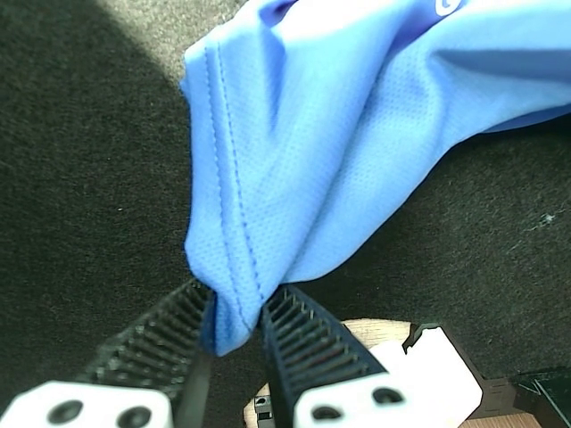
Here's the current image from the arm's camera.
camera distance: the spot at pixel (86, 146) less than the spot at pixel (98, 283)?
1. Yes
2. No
1
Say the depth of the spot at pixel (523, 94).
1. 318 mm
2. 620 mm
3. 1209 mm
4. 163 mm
4
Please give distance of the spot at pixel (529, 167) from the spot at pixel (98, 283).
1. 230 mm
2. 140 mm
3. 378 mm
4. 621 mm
1
